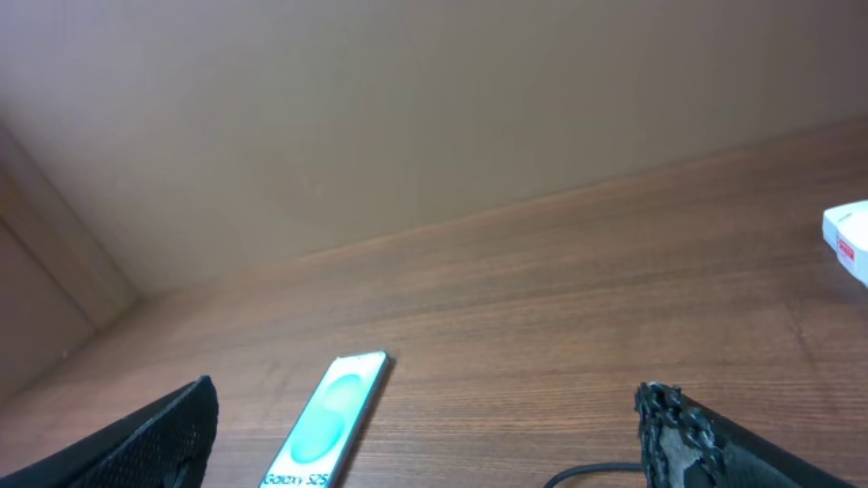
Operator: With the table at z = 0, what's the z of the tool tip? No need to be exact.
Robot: 19 centimeters
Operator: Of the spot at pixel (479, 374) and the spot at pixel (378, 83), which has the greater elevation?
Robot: the spot at pixel (378, 83)
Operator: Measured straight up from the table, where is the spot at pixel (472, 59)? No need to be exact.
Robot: 20 centimeters
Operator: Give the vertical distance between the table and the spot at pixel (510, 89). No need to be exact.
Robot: 15 centimeters
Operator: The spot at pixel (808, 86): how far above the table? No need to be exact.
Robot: 5 centimeters
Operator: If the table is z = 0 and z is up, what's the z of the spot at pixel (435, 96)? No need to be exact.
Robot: 18 centimeters
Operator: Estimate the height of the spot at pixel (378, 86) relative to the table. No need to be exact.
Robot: 22 centimeters
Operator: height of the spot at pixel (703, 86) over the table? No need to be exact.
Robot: 8 centimeters
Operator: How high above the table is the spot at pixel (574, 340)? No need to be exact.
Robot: 0 centimeters
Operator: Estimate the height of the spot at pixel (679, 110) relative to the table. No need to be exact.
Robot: 6 centimeters
